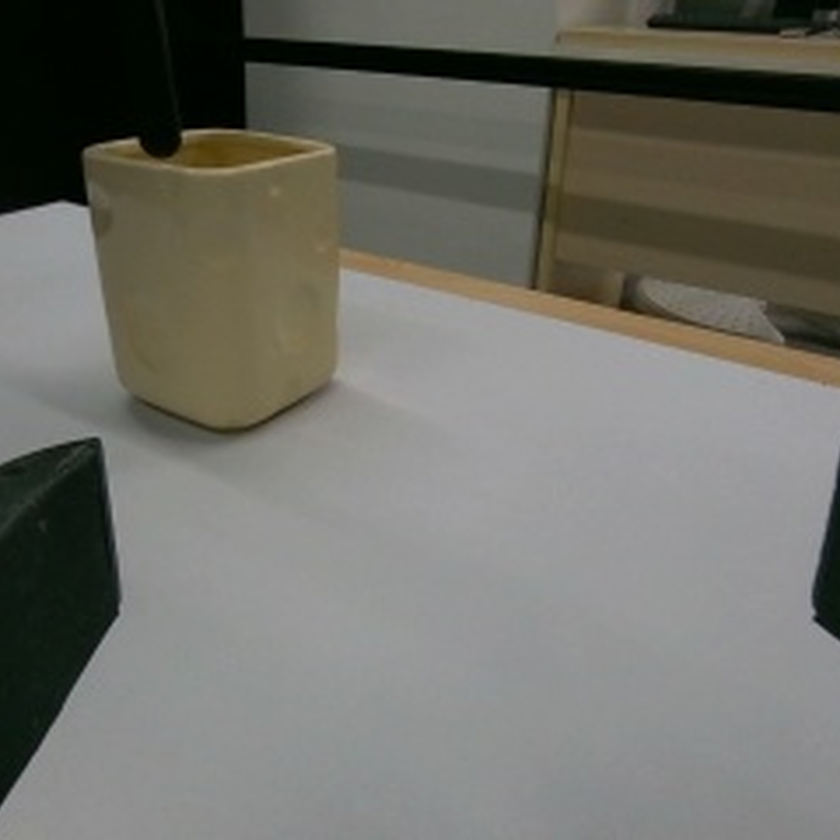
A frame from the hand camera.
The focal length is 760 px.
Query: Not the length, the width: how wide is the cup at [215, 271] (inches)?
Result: I'd say 3.8 inches.
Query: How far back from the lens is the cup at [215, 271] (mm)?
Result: Depth: 280 millimeters.
